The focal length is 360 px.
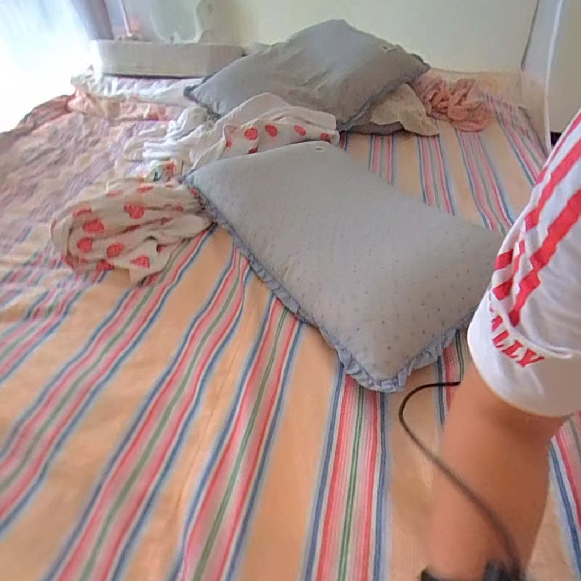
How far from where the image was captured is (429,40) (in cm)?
130.5

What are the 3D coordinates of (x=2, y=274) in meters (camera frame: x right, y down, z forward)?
(-0.598, -0.032, 0.737)

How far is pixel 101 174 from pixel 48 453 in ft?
3.085

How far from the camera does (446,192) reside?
1014 millimetres

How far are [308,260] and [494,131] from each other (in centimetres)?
109.7

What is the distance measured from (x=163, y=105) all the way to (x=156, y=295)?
996mm

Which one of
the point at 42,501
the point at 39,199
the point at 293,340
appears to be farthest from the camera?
the point at 39,199

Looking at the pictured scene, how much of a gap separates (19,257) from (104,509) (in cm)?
63.4

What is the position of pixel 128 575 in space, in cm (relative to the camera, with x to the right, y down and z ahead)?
(-16.9, 29.8, 37.1)

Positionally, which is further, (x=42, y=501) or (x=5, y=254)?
(x=5, y=254)

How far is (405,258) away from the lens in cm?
60.8

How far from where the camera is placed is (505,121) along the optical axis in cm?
130.5

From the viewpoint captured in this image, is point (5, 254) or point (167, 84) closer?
point (5, 254)

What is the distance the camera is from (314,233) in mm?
689

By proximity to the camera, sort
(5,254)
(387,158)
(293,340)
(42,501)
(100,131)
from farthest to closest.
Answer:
(100,131) > (387,158) > (5,254) > (293,340) > (42,501)

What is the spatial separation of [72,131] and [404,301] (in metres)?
1.477

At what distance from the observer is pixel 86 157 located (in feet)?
3.775

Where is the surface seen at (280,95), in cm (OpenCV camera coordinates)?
(-3.0, -61.7, 112.4)

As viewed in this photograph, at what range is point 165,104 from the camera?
1.353 m

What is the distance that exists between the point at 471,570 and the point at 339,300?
36.4 centimetres

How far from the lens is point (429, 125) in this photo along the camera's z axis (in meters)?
1.266

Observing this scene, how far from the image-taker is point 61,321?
24.61 inches

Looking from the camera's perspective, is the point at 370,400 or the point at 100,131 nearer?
the point at 370,400
